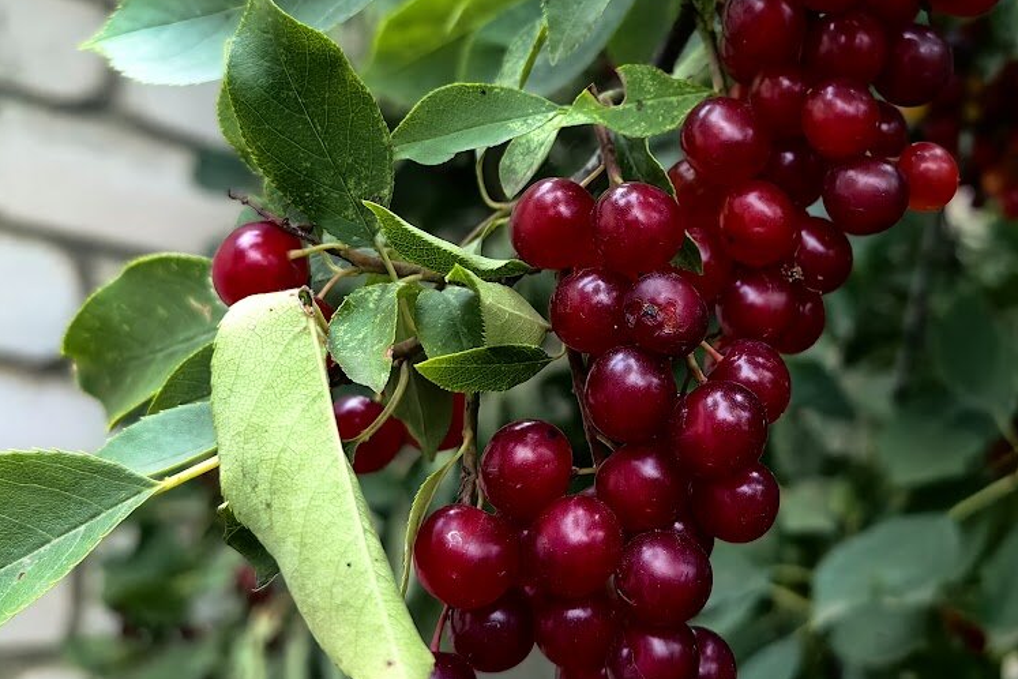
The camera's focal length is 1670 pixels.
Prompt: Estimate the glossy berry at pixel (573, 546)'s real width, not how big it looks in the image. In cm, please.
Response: 1.0

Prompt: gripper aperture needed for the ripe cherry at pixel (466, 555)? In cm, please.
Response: 1.1

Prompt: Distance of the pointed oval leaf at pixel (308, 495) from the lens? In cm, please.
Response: 15.2

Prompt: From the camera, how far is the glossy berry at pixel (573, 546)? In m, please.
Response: 0.164

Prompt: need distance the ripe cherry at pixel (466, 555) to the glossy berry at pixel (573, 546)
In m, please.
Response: 0.011

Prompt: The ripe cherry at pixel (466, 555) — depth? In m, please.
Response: 0.167

